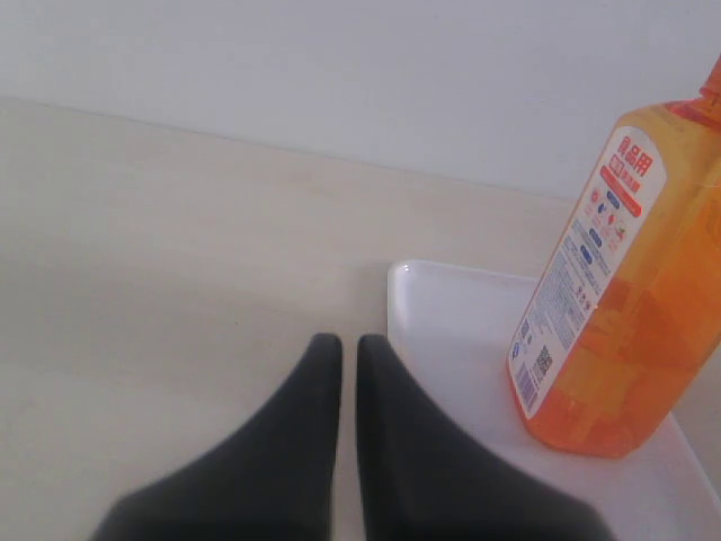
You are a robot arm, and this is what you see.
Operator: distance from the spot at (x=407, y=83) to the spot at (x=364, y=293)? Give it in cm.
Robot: 28.4 cm.
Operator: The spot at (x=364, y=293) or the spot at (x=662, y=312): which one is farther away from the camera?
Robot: The spot at (x=364, y=293).
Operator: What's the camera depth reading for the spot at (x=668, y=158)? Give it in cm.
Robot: 25.8 cm.
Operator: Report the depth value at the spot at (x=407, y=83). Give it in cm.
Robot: 62.6 cm.
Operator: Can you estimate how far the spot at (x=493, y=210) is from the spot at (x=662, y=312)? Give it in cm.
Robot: 35.6 cm.
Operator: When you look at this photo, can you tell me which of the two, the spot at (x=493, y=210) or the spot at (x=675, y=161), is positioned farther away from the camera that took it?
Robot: The spot at (x=493, y=210).
